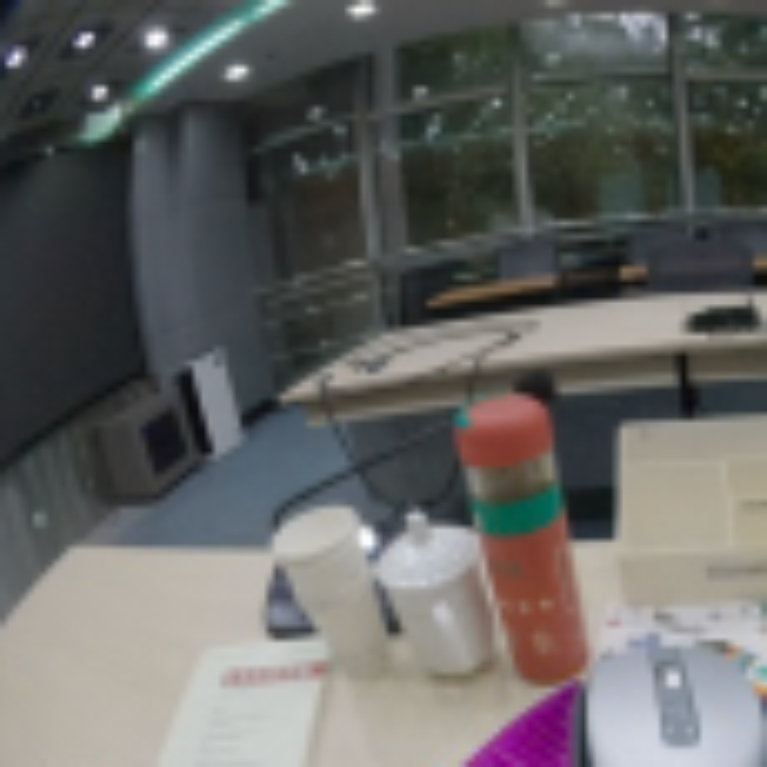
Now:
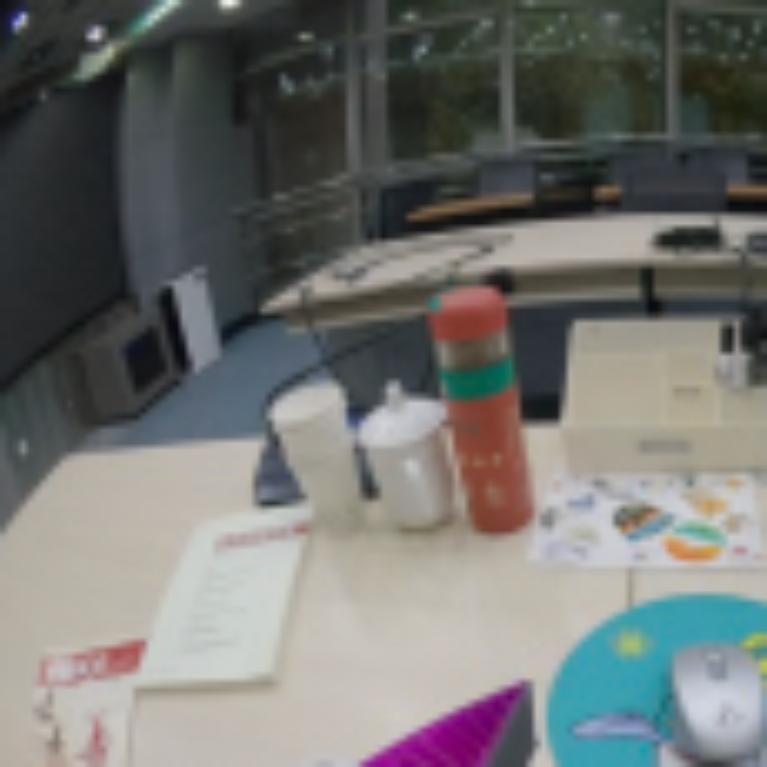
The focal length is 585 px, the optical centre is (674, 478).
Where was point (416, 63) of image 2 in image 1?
[429, 143]
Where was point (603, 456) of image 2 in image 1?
[665, 585]
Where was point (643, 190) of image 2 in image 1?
[667, 268]
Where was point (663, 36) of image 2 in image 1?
[672, 107]
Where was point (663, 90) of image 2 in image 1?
[676, 163]
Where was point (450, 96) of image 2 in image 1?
[464, 177]
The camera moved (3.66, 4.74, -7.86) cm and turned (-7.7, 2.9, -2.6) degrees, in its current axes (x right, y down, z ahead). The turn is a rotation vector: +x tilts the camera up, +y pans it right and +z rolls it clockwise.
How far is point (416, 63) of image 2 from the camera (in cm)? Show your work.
In image 1: (429, 143)
Lens distortion: too large to triangulate
Depth by eye ~ 356.0 cm
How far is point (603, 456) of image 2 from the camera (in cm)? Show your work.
In image 1: (665, 585)
Lens distortion: small
With the camera's turn undone = (665, 585) rotated by (7.7, -2.9, 2.6) degrees = (633, 504)
Disparity in y = 504 - 456 = 48 px
Pixels from centre = 504 - 478 = 26 px
Depth = (focal length * move down - pixels from centre * move ahead) / disparity = (585 * 4.74 - 26 * (-7.86)) / 48 = (2772.9 - (-204.36)) / 48 = 2977.26 / 48 = 62.0 cm
